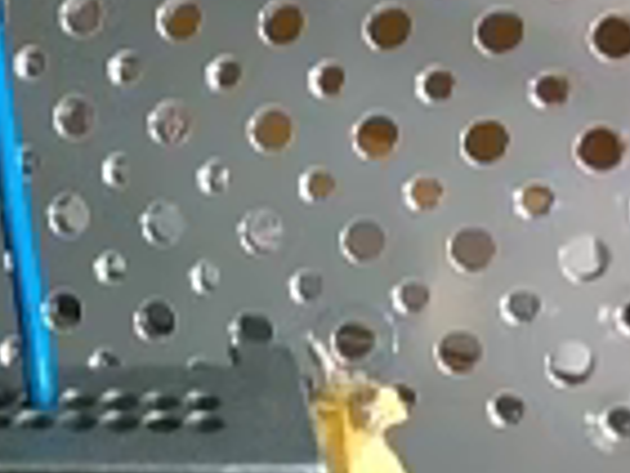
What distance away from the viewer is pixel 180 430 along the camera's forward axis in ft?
0.395

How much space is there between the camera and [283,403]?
12.5 centimetres

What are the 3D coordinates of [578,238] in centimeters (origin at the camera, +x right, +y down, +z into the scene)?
(5.1, 0.1, 28.2)

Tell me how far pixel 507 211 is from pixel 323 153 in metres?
0.038

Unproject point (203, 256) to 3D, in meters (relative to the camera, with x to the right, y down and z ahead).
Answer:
(-0.023, 0.004, 0.286)

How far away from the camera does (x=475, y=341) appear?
0.285 meters

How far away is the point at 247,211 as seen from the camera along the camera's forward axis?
0.932 feet

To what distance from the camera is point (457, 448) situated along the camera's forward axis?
0.284 m

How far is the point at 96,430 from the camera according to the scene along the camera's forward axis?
4.69 inches

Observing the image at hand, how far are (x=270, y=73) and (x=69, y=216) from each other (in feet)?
0.170

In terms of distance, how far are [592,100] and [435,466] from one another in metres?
0.078

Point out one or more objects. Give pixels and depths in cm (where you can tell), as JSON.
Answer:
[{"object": "connector", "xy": [69, 452], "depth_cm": 11.5}, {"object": "blue cable", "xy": [2, 118]}]

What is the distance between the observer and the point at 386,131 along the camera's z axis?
11.16 inches

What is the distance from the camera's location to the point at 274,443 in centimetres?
11.9

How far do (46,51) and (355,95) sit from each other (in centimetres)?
6.4
